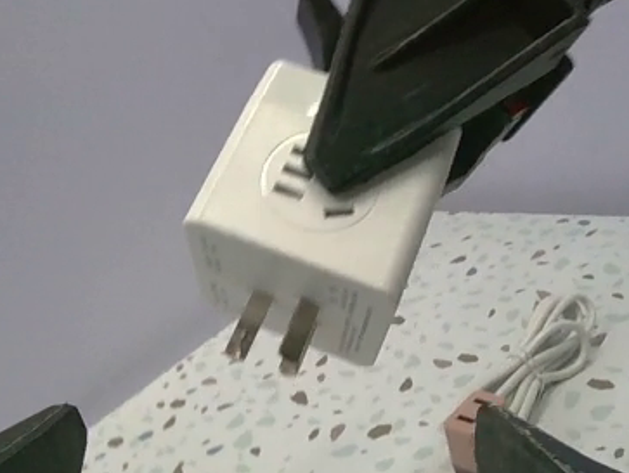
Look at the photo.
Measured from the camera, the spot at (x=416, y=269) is 79.0 cm away.
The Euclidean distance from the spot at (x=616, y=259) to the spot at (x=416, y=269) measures 21.6 cm.
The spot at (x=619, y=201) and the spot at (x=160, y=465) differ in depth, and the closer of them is the spot at (x=160, y=465).
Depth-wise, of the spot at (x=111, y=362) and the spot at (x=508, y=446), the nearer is the spot at (x=508, y=446).
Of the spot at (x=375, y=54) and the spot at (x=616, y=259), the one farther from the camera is the spot at (x=616, y=259).
